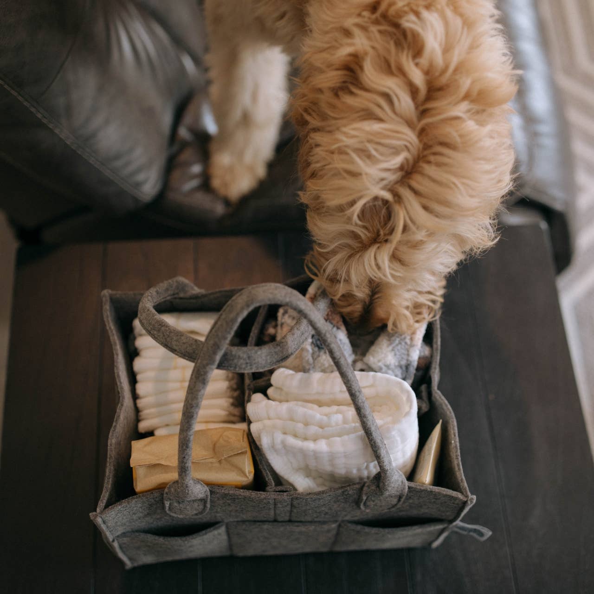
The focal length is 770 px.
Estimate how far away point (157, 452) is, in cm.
72.8
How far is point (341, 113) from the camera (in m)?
0.704
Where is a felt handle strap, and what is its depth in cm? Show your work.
Pixel: (210, 359)
Edges: (196, 363), (406, 484)
Apparent size = √((406 − 196)² + (484 − 363)²) = 242 px
True size ≈ 20.1 cm
Depth = focal length × true size ÷ apparent size = 770 × 20.1 ÷ 242 = 64.0 cm
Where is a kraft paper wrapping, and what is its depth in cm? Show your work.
Pixel: (206, 459)
Edges: (130, 464), (251, 455)
Apparent size = √((251 − 130)² + (464 − 455)²) = 121 px
True size ≈ 11.5 cm
Depth = focal length × true size ÷ apparent size = 770 × 11.5 ÷ 121 = 73.2 cm
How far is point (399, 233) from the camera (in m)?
0.690
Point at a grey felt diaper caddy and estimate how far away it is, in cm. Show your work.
Pixel: (269, 500)
Edges: (118, 387), (489, 532)
Apparent size = √((489 − 118)² + (532 − 387)²) = 398 px
True size ≈ 38.7 cm
Depth = focal length × true size ÷ apparent size = 770 × 38.7 ÷ 398 = 74.9 cm
